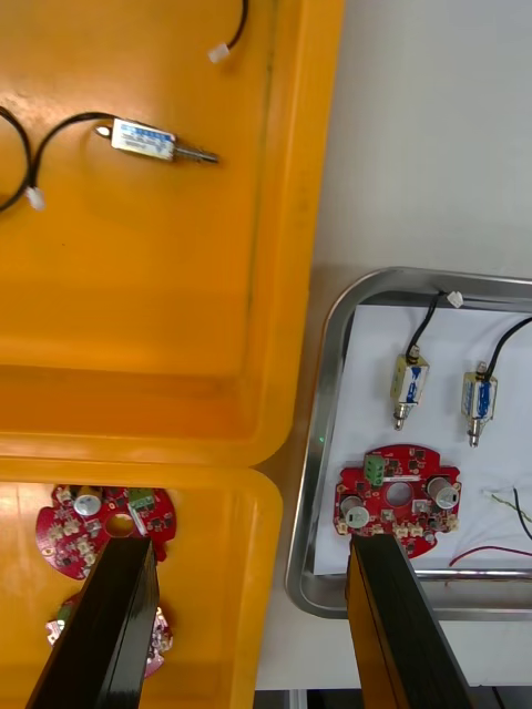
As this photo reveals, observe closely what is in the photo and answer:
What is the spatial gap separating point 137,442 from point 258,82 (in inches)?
7.52

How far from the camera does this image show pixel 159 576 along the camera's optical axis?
12.81 inches

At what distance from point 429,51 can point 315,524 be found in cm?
29.5

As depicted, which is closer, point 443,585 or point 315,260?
point 315,260

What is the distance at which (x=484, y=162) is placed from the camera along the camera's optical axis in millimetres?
243

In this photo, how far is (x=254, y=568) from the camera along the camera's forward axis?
0.807 ft

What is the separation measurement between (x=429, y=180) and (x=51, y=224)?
212 mm

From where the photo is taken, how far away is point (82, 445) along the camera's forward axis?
0.692 feet

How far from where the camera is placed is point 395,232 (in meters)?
0.253

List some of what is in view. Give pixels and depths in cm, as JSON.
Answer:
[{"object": "board", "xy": [397, 503], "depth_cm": 31.0}, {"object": "tray", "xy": [320, 465], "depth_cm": 27.1}]

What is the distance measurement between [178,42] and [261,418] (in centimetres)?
18.9

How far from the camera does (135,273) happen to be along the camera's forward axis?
9.83 inches

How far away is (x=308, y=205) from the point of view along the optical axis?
18.1cm

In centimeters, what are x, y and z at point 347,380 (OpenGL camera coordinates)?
(5.9, -2.3, -28.1)

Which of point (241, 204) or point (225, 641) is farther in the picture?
point (225, 641)

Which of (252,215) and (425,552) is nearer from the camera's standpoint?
(252,215)

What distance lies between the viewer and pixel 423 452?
0.990 feet

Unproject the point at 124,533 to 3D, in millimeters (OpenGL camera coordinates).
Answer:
(-92, -133, -304)
